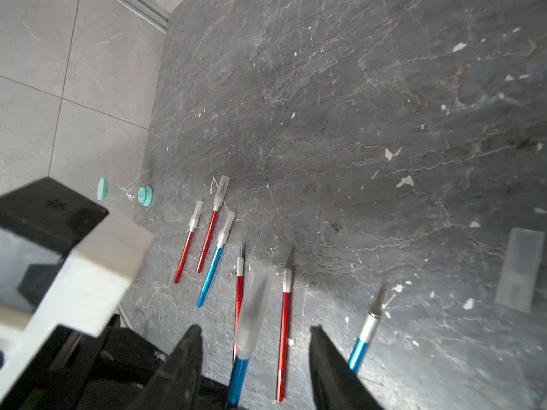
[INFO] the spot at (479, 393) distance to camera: 14.1 cm.
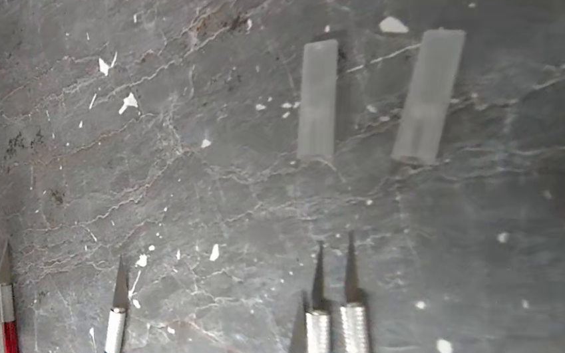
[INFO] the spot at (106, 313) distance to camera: 20.9 cm.
